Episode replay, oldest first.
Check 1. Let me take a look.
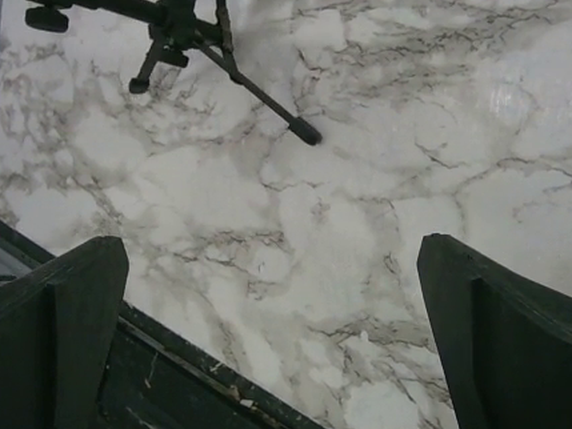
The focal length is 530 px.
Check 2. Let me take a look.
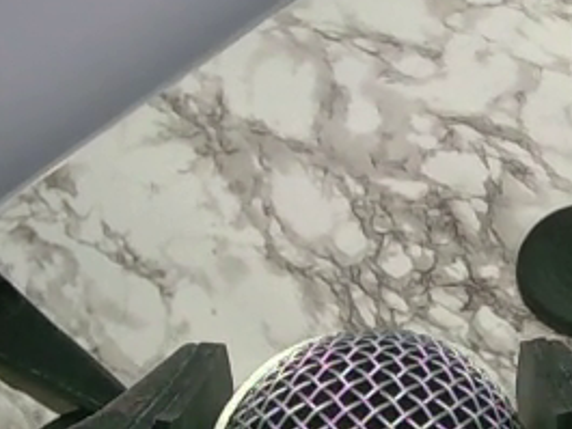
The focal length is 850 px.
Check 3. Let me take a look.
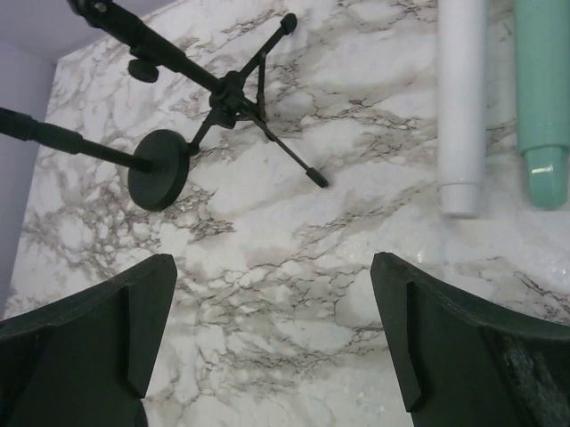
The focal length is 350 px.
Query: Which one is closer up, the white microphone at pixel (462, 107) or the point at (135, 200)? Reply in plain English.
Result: The white microphone at pixel (462, 107), I think.
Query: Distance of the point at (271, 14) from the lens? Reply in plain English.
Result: I'd say 40.3 cm.
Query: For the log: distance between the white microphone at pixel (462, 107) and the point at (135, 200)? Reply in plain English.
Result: Around 39.2 cm, point to point.
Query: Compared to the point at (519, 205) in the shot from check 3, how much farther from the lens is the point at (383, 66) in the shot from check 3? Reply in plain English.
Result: It's 7.4 cm farther away.
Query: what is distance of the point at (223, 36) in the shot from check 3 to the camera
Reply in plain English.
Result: The point at (223, 36) in the shot from check 3 sits about 44.3 cm away.
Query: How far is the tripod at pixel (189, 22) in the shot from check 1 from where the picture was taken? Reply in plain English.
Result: The tripod at pixel (189, 22) in the shot from check 1 sits about 33.8 cm away.
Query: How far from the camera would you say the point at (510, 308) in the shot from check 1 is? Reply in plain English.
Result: It's about 9.0 cm away.
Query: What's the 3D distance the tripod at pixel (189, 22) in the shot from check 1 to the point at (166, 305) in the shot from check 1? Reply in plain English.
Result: 24.6 cm
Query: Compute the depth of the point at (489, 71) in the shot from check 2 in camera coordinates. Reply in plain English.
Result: About 72.6 cm from the camera.
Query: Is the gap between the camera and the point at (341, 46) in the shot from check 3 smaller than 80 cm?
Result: Yes.
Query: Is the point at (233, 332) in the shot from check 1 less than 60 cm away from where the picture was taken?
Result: Yes.
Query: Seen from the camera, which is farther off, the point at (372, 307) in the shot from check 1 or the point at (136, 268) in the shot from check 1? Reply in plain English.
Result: Looks like the point at (136, 268) in the shot from check 1.
